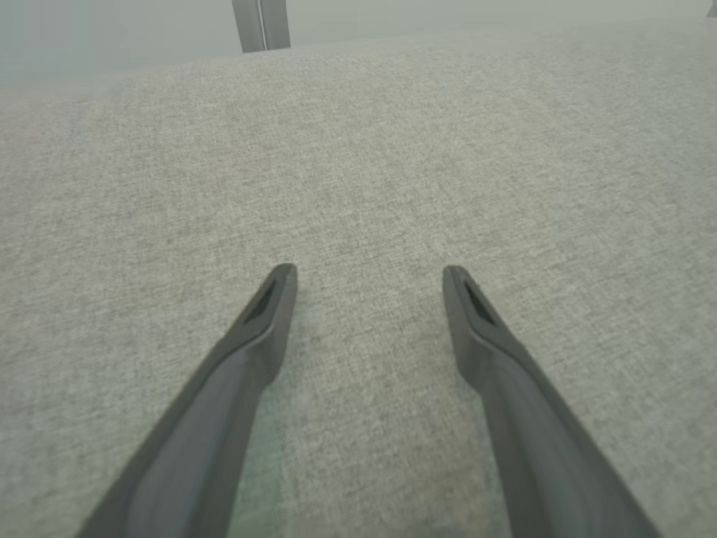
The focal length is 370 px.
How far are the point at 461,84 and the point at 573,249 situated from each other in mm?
129

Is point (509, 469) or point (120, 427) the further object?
point (120, 427)

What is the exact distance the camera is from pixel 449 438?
8.7 centimetres

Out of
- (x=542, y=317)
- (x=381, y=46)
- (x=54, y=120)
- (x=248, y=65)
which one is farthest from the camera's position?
(x=381, y=46)

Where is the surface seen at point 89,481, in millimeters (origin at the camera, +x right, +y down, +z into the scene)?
(-59, 47, 79)

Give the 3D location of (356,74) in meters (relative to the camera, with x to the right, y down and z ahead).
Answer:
(-0.001, -0.118, 0.218)

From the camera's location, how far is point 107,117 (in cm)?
18.1

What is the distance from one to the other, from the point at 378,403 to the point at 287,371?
0.024m

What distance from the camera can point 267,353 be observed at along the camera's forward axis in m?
0.081

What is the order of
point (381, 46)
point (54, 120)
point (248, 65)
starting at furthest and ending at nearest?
1. point (381, 46)
2. point (248, 65)
3. point (54, 120)

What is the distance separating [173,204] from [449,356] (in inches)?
4.36

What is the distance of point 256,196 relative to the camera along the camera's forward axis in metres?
0.138

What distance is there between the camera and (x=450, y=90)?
201 millimetres

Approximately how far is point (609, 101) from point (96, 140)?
0.870ft

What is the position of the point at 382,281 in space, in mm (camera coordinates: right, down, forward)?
(8, 4, 113)

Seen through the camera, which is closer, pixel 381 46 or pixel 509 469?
pixel 509 469

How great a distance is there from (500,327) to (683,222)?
10.9 centimetres

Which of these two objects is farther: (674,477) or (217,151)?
(217,151)

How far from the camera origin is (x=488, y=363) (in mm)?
77

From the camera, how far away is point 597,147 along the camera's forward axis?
16.3 cm

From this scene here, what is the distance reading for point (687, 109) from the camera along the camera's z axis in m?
0.193

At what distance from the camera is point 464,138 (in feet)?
0.542

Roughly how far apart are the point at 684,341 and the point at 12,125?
0.985ft
